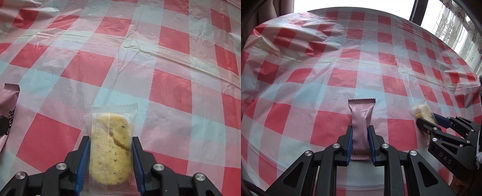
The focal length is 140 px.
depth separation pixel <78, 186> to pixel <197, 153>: 2 in.
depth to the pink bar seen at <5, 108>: 4 in.
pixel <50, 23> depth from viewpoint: 10 in.
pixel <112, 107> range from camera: 5 in.
